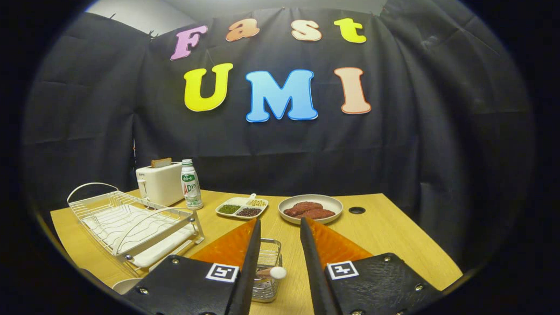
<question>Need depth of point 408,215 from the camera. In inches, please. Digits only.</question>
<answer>28.4</answer>
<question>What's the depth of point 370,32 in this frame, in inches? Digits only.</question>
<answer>28.4</answer>
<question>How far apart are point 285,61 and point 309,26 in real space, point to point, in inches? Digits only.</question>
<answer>14.2</answer>
